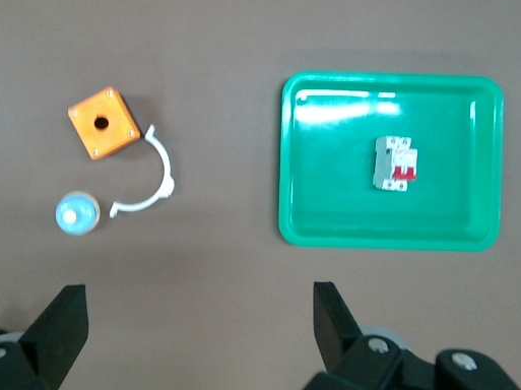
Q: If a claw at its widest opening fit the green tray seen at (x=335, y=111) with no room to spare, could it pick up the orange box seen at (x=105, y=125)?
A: yes
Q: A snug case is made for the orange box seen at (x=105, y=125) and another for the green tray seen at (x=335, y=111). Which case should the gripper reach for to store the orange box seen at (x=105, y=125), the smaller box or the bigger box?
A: the smaller box
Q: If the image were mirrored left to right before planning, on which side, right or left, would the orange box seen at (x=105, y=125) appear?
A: right
